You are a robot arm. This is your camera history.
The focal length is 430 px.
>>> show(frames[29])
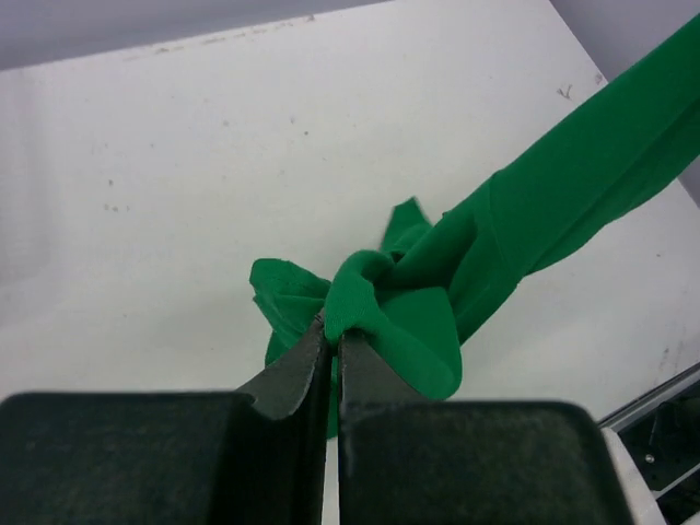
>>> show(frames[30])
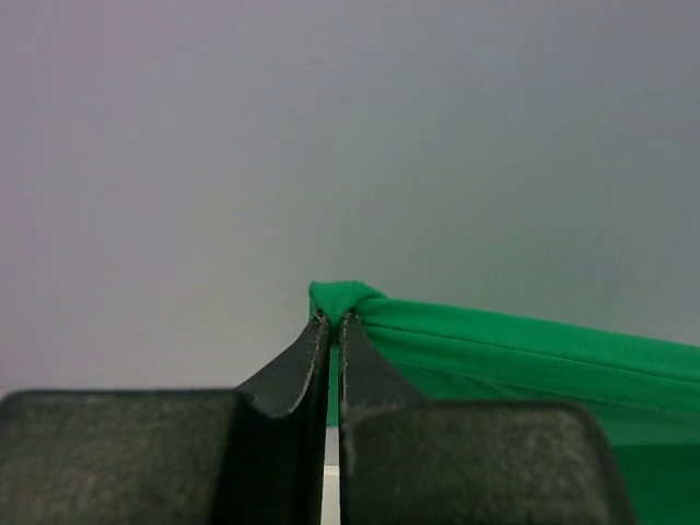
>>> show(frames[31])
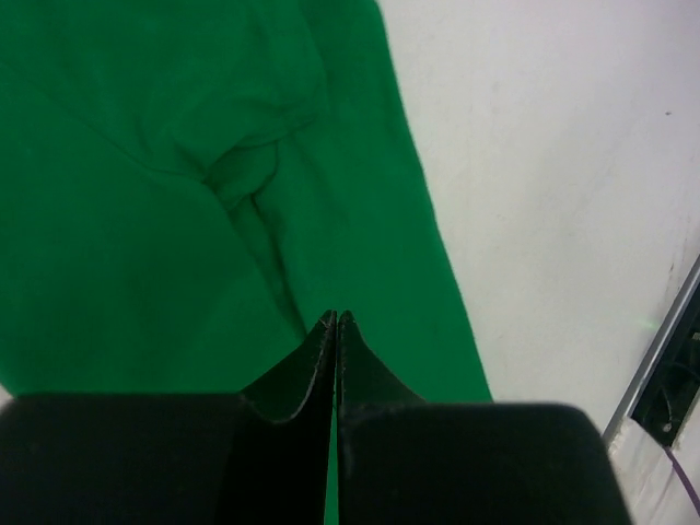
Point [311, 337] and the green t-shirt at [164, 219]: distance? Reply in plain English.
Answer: The estimated distance from the green t-shirt at [164, 219] to point [311, 337] is 9.6 centimetres.
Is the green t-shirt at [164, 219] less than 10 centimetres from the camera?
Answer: no
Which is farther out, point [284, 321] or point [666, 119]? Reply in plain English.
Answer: Of point [284, 321] and point [666, 119], the one sitting further away is point [666, 119].
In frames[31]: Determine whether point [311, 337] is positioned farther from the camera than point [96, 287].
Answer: no
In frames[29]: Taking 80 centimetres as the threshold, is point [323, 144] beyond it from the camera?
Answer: no
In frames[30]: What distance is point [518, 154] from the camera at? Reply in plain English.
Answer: Point [518, 154] is at a depth of 34.1 centimetres.
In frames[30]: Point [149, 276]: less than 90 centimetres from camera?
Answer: yes
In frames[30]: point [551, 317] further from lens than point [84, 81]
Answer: yes
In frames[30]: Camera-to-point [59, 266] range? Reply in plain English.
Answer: Relative to the camera, point [59, 266] sits at a depth of 38.2 centimetres.
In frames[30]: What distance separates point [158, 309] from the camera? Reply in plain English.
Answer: The range from the camera to point [158, 309] is 42.1 centimetres.
